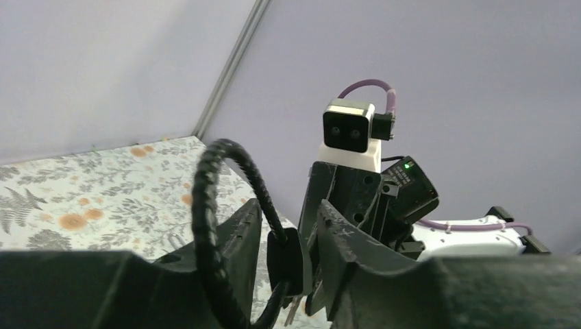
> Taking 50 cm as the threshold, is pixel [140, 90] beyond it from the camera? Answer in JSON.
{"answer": true}
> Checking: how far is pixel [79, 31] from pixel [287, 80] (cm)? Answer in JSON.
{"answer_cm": 51.8}
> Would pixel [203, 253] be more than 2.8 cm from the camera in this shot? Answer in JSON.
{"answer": true}
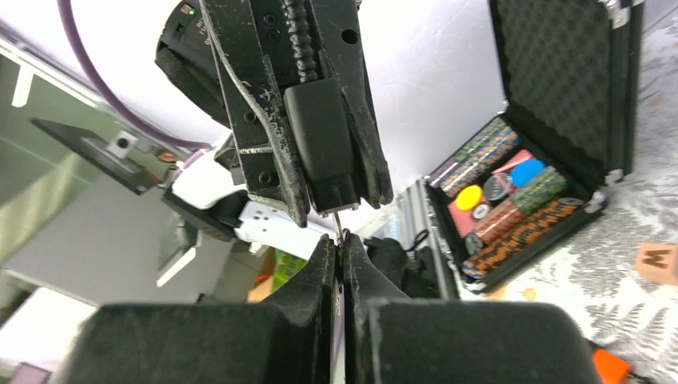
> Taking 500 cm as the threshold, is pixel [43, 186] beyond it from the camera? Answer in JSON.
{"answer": false}
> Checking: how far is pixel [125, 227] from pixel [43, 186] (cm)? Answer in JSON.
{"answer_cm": 129.8}
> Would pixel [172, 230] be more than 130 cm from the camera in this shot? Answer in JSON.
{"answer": false}
